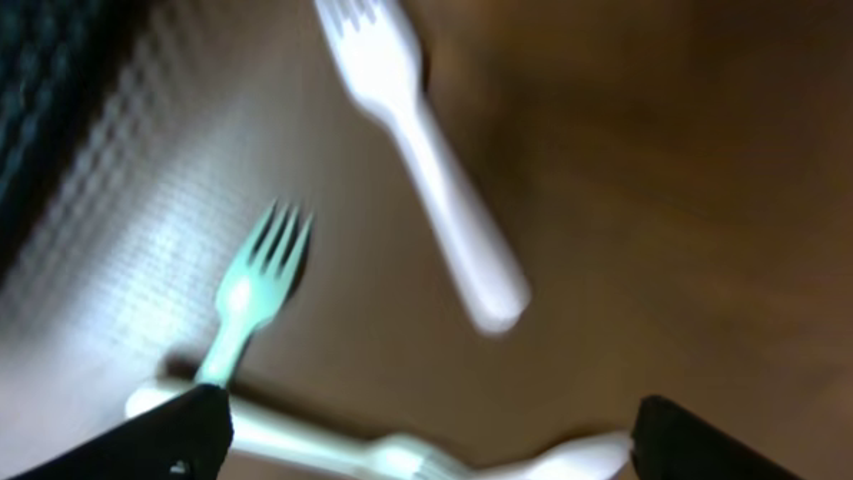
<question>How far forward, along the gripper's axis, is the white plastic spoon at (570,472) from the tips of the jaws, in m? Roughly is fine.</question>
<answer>0.11</answer>
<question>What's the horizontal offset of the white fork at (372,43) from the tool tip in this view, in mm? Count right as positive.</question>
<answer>-21</answer>
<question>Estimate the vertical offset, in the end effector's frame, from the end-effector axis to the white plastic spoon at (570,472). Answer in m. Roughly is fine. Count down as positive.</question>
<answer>0.14</answer>
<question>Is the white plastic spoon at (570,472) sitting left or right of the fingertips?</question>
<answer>right</answer>
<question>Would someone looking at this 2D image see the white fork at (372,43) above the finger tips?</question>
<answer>yes</answer>
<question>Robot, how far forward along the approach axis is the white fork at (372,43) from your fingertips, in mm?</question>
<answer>116</answer>
